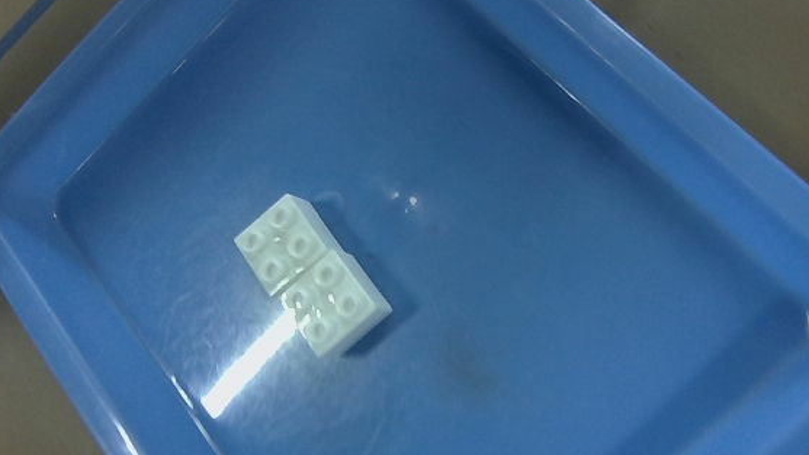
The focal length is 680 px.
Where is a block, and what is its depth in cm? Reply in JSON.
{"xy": [337, 303], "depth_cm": 26.8}
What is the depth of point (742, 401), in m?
0.242
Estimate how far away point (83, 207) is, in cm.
33.6
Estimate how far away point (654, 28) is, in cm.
27.5
